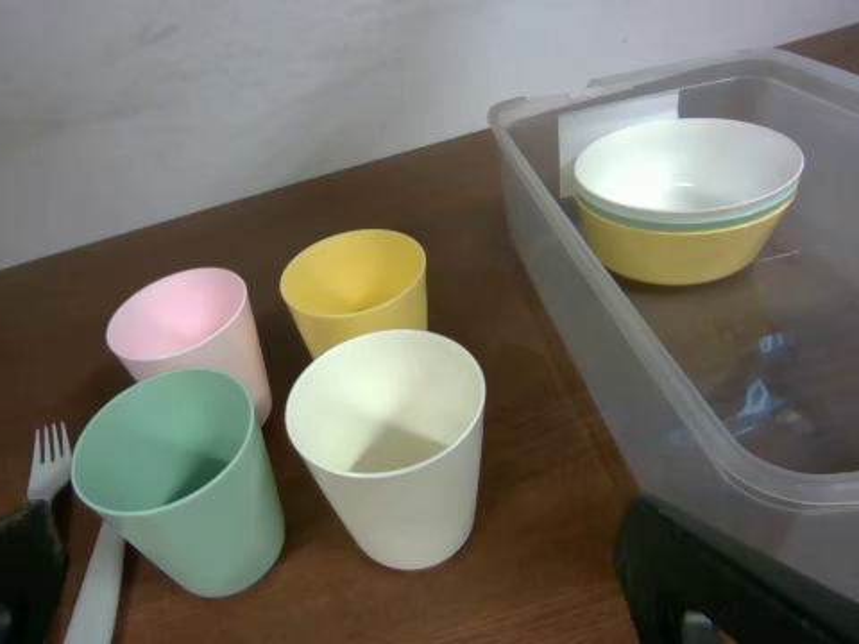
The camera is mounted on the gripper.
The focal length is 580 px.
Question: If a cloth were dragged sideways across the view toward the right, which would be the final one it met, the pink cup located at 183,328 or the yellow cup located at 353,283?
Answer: the yellow cup

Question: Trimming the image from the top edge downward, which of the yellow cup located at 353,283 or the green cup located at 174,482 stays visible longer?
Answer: the green cup

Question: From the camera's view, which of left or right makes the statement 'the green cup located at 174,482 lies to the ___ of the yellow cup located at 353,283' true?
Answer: left

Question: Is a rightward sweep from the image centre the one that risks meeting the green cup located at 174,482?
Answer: no

